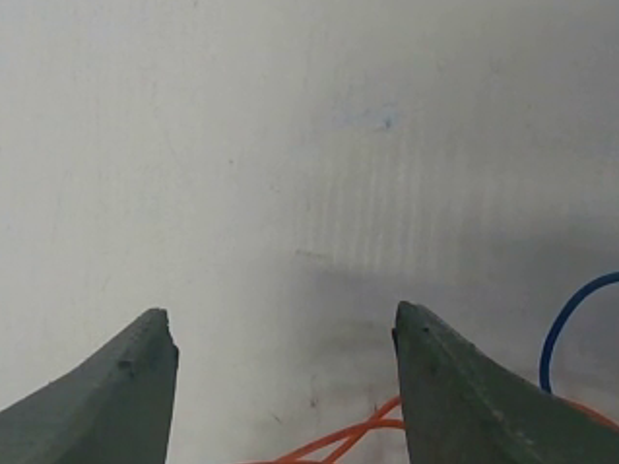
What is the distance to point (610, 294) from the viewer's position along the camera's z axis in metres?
0.15

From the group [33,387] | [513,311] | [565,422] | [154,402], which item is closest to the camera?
[565,422]

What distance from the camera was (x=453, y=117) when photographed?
16.7cm

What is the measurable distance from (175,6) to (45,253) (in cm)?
9.0

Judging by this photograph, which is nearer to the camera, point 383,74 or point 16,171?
point 383,74

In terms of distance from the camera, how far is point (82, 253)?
0.23 m

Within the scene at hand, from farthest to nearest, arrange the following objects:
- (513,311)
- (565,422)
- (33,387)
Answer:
(33,387), (513,311), (565,422)

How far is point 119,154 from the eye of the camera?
0.22 m

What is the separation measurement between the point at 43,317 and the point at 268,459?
95 millimetres

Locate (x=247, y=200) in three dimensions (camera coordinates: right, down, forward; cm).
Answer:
(-1.6, -0.8, 19.8)

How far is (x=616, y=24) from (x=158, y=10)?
0.12 meters

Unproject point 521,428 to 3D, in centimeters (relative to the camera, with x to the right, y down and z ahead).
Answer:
(2.4, 2.2, 8.7)

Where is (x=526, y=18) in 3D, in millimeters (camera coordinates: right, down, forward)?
(45, -44, 158)

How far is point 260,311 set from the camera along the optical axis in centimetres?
19.6

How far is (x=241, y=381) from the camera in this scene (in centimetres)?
19.9

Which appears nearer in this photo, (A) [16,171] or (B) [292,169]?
(B) [292,169]

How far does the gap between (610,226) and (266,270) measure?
84 mm

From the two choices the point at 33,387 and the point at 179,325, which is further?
the point at 33,387

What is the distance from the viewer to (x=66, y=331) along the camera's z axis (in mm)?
237

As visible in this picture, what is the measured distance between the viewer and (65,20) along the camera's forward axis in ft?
0.77

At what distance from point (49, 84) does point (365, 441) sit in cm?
15.0

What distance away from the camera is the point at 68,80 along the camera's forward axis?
23.5cm

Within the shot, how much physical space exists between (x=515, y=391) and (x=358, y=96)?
0.10 metres
